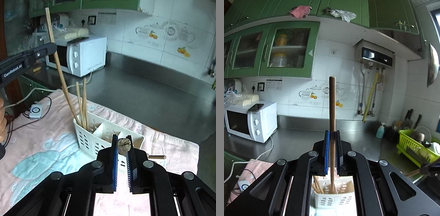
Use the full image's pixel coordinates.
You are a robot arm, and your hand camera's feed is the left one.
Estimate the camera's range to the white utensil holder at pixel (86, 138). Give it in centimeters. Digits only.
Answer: 36.4
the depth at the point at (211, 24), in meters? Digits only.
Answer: 0.520
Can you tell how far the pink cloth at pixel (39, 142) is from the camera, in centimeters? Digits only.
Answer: 45.5
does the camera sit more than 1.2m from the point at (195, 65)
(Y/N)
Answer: N.
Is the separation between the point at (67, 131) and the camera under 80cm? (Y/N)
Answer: Y.
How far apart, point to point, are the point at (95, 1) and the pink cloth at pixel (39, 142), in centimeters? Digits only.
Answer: 76.6
